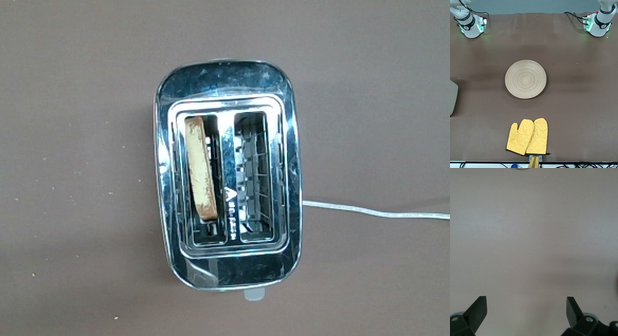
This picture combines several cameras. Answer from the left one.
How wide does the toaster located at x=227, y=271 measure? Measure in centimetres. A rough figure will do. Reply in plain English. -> Measured across, the toaster located at x=227, y=271 comes to 15 cm.
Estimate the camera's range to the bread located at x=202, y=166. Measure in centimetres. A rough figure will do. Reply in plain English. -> The bread located at x=202, y=166 sits 42 cm from the camera.
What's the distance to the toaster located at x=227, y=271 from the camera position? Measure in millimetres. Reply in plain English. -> The distance from the camera to the toaster located at x=227, y=271 is 446 mm.
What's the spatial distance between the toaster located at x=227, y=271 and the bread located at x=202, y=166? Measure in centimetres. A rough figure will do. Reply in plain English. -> From the toaster located at x=227, y=271 to the bread located at x=202, y=166 it is 12 cm.
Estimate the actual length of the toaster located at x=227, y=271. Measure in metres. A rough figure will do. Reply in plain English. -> In the real world, the longest dimension of the toaster located at x=227, y=271 is about 0.24 m.
